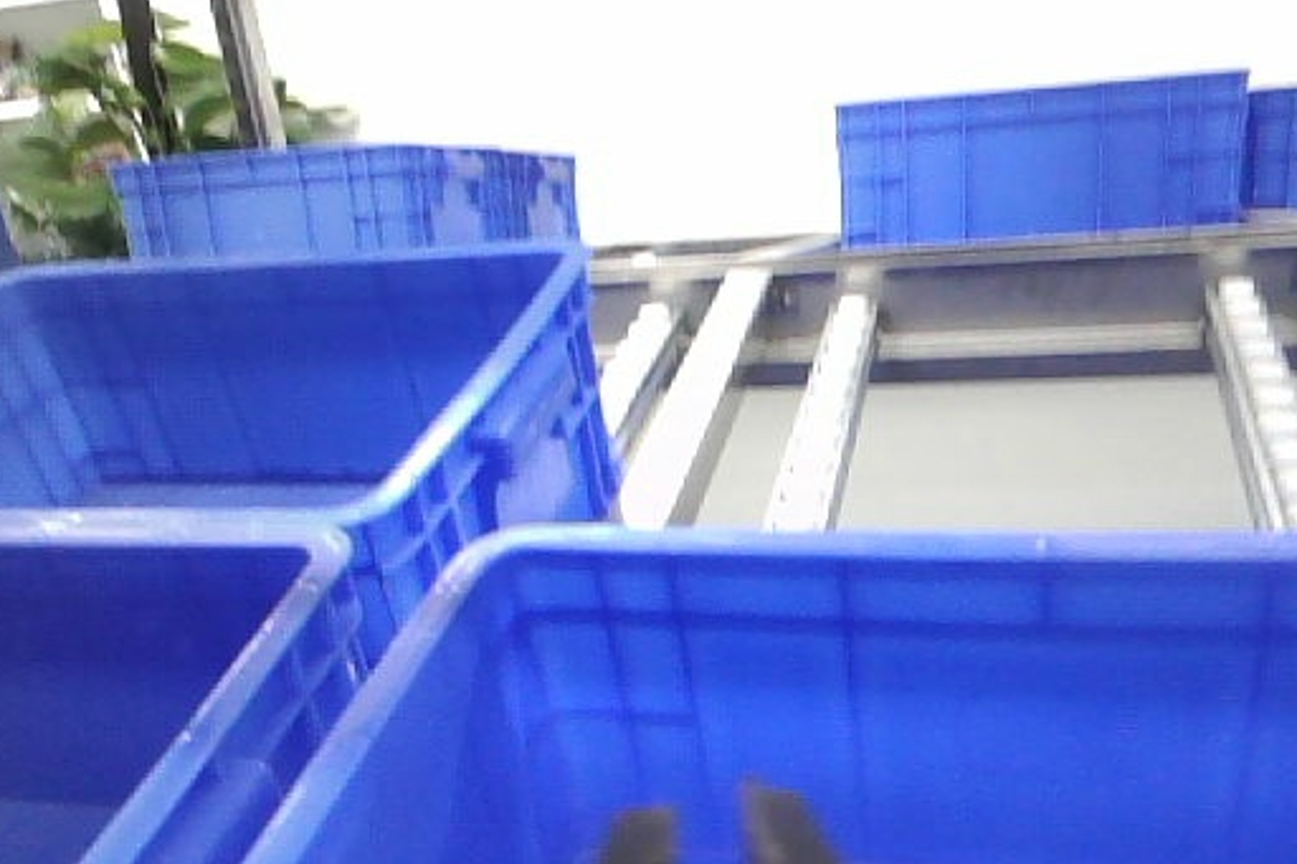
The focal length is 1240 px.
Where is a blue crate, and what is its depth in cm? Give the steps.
Position in the image: (1115, 155)
Edge pixels: (842, 176), (1241, 146)
Apparent span = sqrt((1241 - 842)^2 + (176 - 146)^2) = 400 px
Actual span: about 42.1 cm
Depth = focal length * actual span / apparent span = 1240 * 42.1 / 400 = 130.5 cm
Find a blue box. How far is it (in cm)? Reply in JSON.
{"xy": [406, 401], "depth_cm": 83.5}
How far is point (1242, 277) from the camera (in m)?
1.025
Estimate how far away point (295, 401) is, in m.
0.856
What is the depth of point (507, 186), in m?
1.780
